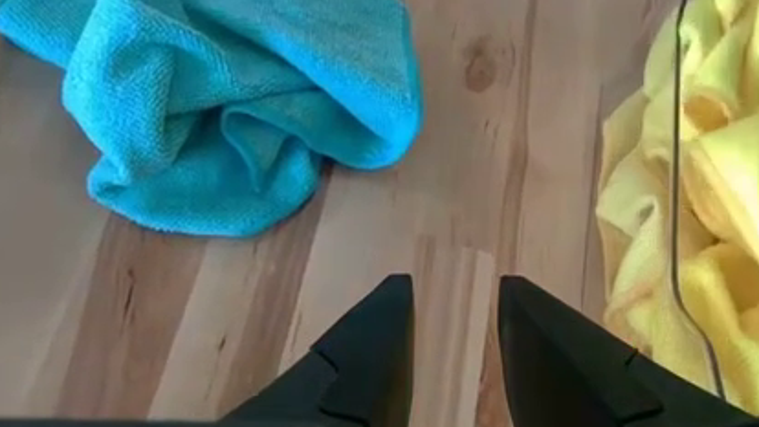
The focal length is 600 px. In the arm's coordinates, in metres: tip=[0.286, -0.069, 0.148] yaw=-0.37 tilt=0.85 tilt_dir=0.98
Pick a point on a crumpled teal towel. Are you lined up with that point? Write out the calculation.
Crumpled teal towel: pixel (213, 72)
Where the gripper would land if lowered straight down: (345, 420)
Offset right in the picture ≈ -0.068 m
Offset up in the picture ≈ 0.126 m
Picture right, in the arm's axes = (cos(yaw), sin(yaw)) = (cos(-0.37), sin(-0.37)) = (0.932, -0.362)
Picture up, in the arm's axes = (-sin(yaw), cos(yaw)) = (0.362, 0.932)
Move = offset right × picture right + offset up × picture up = -0.068 × (0.932, -0.362) + 0.126 × (0.362, 0.932) = (-0.018, 0.142) m
Target = tip + move = (0.286, -0.069) + (-0.018, 0.142) = (0.268, 0.073) m
Distance to move = √((-0.018)² + 0.142²) = 0.143 m
Lined up (within 0.02 m)? 0.143 ≥ 0.02, so no
